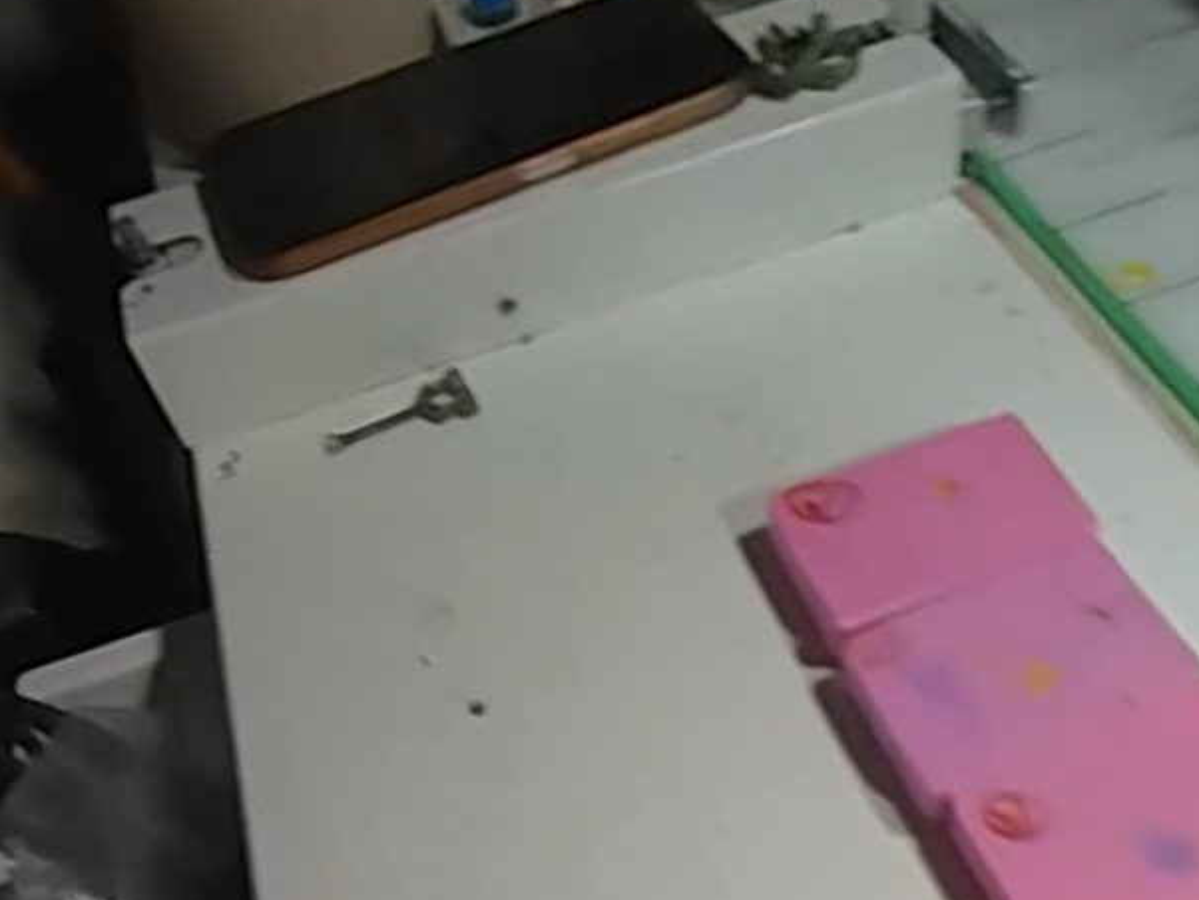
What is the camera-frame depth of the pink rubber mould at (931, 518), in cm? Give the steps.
Edges: (791, 583), (1055, 463)
Physical size across the view: about 7.2 cm
Size in pixels = sqrt((1055 - 791)^2 + (583 - 463)^2) = 290 px
Focal length: about 1350 px
Distance = focal length * physical size / size in pixels = 1350 * 7.2 / 290 = 33.5 cm
